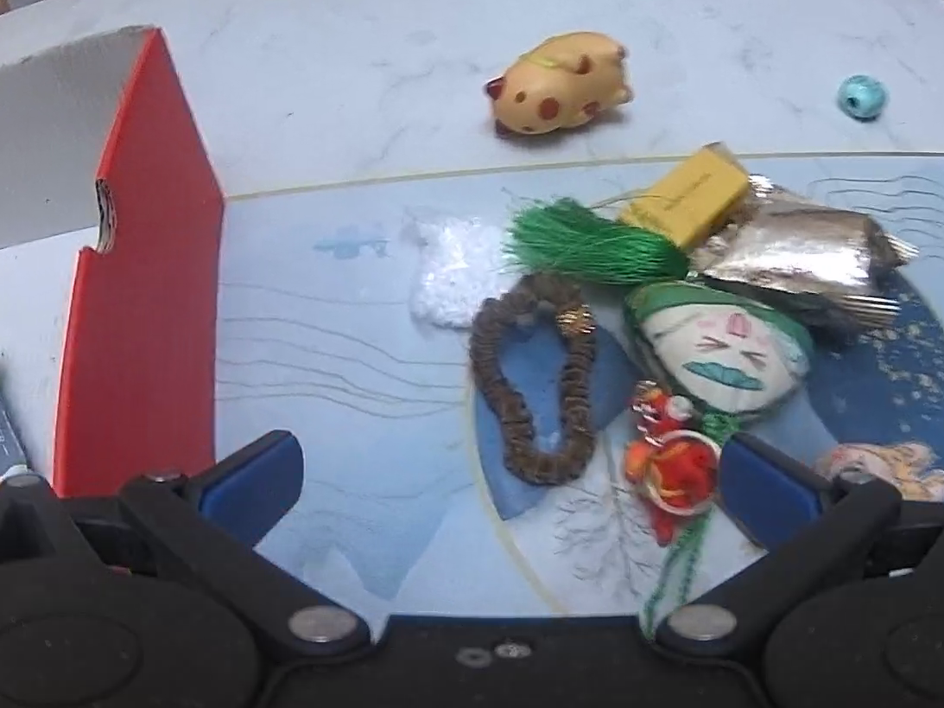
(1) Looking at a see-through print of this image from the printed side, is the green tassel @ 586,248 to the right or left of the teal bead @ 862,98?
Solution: left
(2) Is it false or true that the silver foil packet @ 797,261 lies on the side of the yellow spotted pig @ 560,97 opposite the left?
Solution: true
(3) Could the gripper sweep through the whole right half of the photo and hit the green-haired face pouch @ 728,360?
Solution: yes
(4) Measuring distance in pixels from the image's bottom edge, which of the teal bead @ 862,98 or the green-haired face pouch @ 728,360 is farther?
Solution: the teal bead
